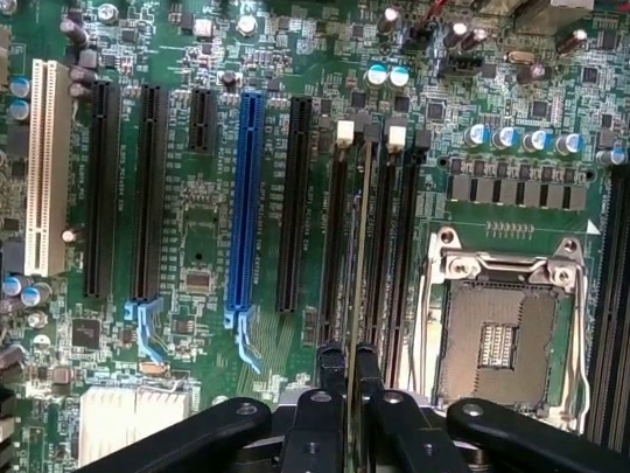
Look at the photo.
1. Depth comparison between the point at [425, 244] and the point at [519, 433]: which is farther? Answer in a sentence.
Of the pair the point at [425, 244] and the point at [519, 433], the one farther out is the point at [425, 244].
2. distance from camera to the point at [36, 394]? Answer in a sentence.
Seen from the camera, the point at [36, 394] lies at a depth of 20.0 cm.
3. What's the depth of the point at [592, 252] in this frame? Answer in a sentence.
The picture puts the point at [592, 252] at a depth of 20.5 cm.
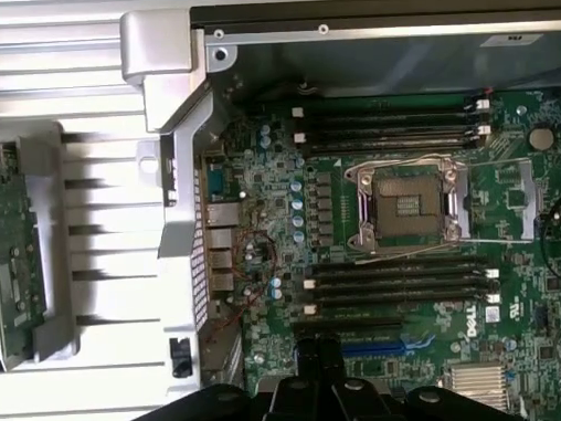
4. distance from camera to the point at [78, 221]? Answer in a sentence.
Seen from the camera, the point at [78, 221] lies at a depth of 37.5 cm.
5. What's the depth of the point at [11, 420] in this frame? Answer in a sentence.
The picture puts the point at [11, 420] at a depth of 37.4 cm.
